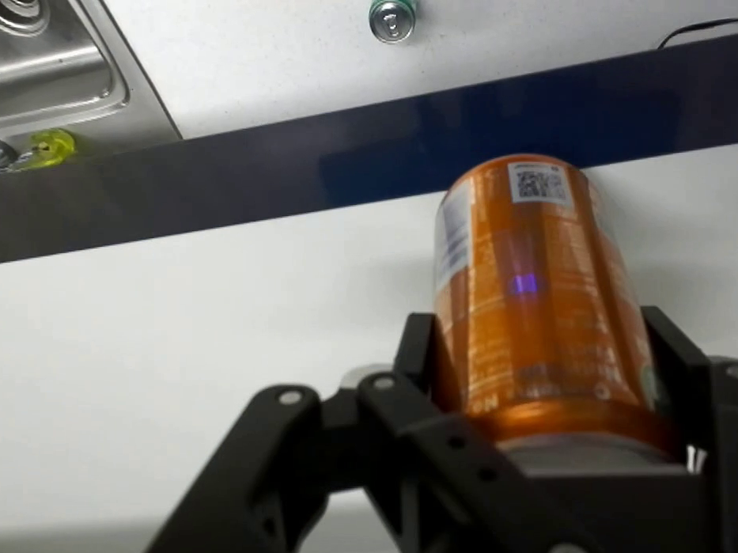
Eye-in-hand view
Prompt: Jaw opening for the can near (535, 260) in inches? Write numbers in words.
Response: two inches

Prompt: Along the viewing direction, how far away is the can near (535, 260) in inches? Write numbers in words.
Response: six inches

